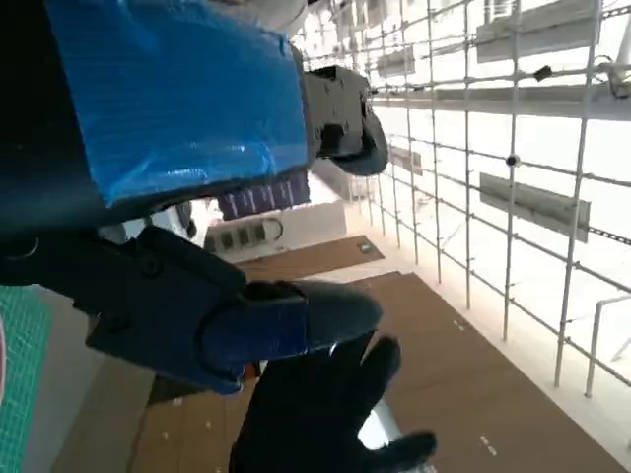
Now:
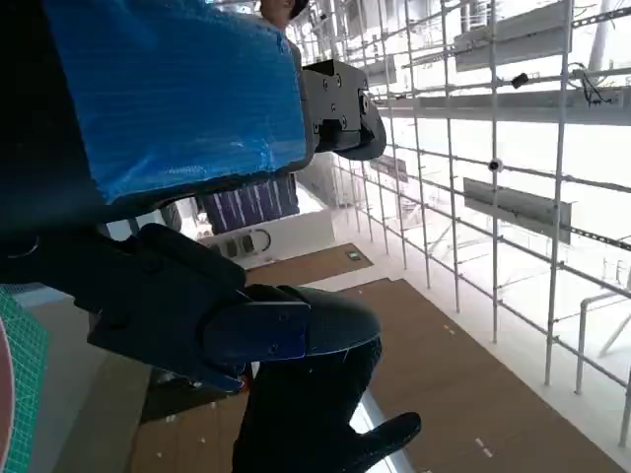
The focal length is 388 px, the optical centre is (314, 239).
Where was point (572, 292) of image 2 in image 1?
[586, 292]
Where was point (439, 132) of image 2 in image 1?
[456, 125]
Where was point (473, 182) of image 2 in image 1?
[490, 177]
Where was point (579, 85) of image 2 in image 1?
[605, 79]
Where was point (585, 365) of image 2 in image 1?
[596, 367]
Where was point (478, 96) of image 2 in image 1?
[499, 88]
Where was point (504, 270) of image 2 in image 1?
[517, 268]
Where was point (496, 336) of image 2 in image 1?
[506, 335]
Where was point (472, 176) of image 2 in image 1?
[489, 171]
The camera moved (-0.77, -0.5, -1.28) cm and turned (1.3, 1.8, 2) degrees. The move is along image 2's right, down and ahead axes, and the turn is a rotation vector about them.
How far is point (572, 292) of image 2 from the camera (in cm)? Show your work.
Same point in image 1: (586, 292)
Lens distortion: small
With the camera's turn undone = (586, 292) rotated by (-1.3, -1.8, -2) degrees = (571, 291)
Parallax in x = 571 - 572 = -1 px, too small to triangulate
Depth ~ 281.9 cm
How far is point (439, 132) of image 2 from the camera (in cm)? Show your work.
Same point in image 1: (456, 125)
Lens distortion: small
With the camera's turn undone = (456, 125) rotated by (-1.3, -1.8, -2) degrees = (438, 131)
Parallax in x = 438 - 439 = -1 px, too small to triangulate
Depth ~ 379.1 cm
